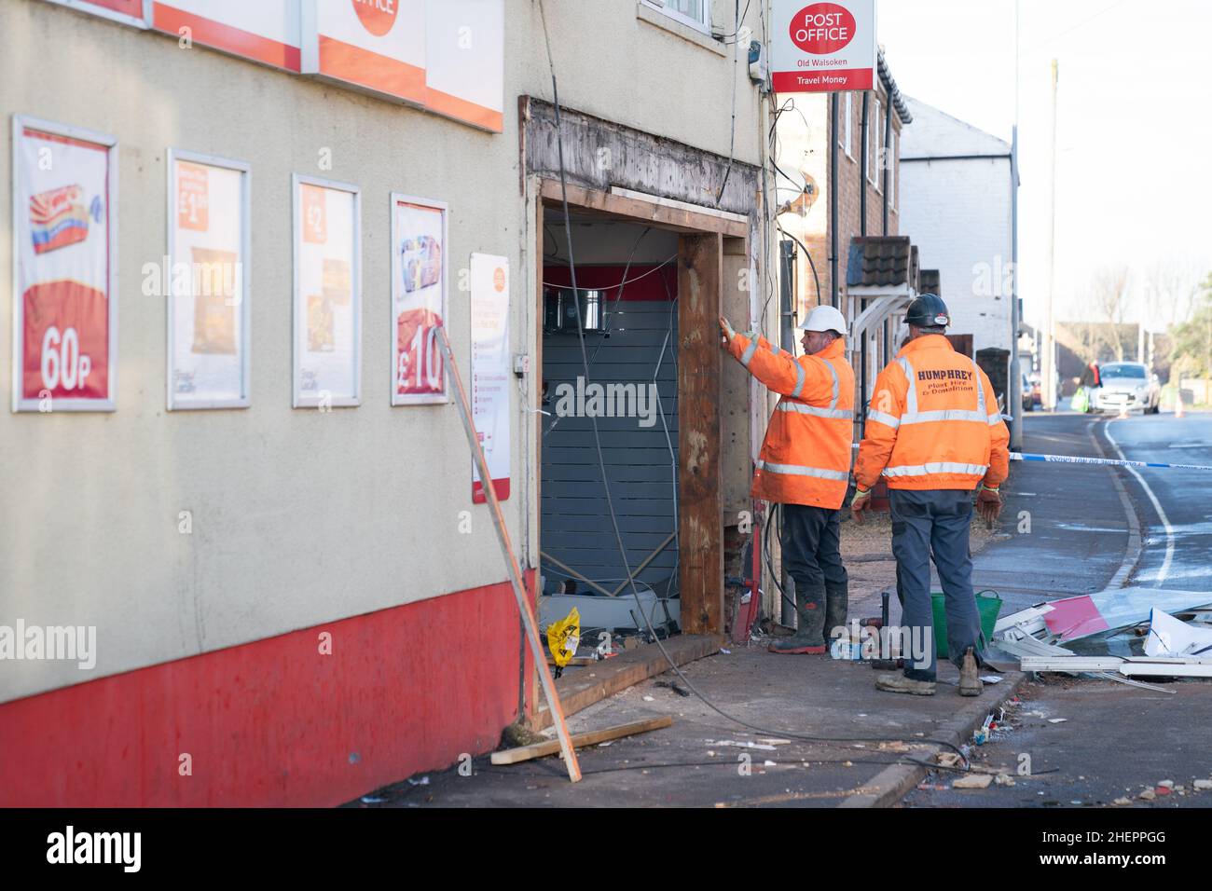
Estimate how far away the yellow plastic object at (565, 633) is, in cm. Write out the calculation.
Endpoints: (575, 607), (557, 667)
Physical size ≈ 32.7 cm
Apparent size = √((575 − 557)² + (667 − 607)²) = 63 px
Focal length ≈ 1470 px
Distance = focal length × physical size ÷ apparent size = 1470 × 32.7 ÷ 63 = 763.0 cm
